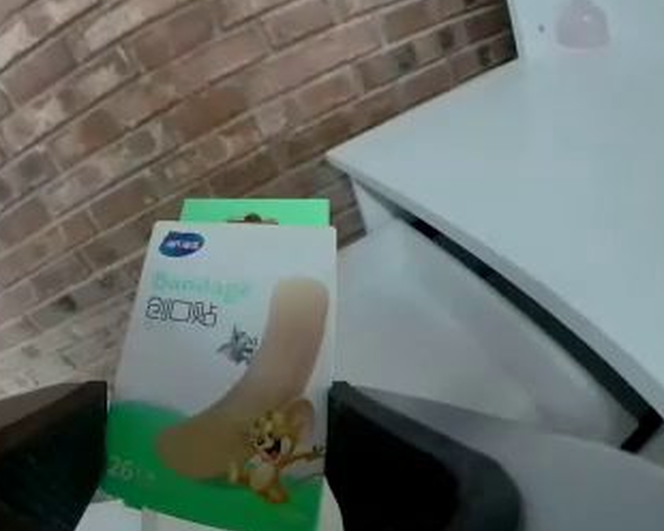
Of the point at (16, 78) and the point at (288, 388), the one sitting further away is the point at (16, 78).
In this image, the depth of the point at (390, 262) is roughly 48 cm.
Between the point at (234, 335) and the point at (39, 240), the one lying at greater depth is the point at (39, 240).
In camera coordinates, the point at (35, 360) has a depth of 48 cm.
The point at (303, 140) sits 50 cm from the camera.
